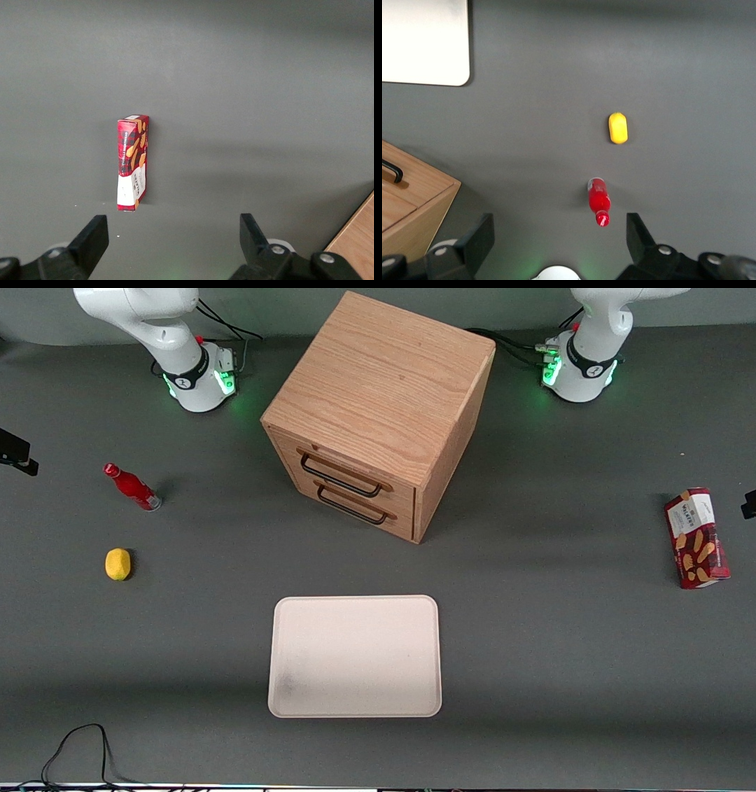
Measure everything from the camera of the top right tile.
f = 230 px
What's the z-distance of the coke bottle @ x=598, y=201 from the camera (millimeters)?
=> 523 millimeters.
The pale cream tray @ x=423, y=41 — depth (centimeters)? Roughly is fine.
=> 58 centimeters.
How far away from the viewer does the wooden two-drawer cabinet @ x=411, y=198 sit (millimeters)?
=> 502 millimeters.
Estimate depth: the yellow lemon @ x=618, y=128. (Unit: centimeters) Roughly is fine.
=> 57 centimeters.
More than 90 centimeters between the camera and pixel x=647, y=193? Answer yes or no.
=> No.
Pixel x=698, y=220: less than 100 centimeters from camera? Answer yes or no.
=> Yes.
